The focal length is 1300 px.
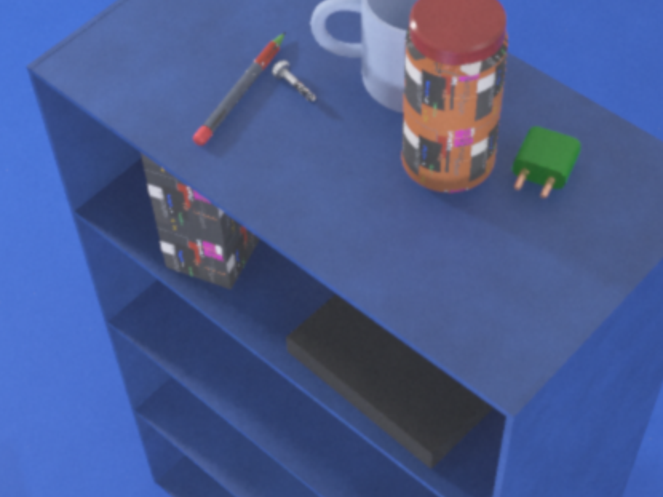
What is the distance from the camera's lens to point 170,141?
944 millimetres

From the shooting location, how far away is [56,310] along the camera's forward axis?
1.71 m

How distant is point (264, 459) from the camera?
1368 millimetres

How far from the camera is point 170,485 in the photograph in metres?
1.54

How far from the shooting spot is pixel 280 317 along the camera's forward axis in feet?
3.47

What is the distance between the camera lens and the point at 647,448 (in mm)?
1563

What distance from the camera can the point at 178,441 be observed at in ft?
4.54

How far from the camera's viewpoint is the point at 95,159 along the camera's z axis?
111.4 centimetres

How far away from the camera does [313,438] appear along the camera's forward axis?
1186mm
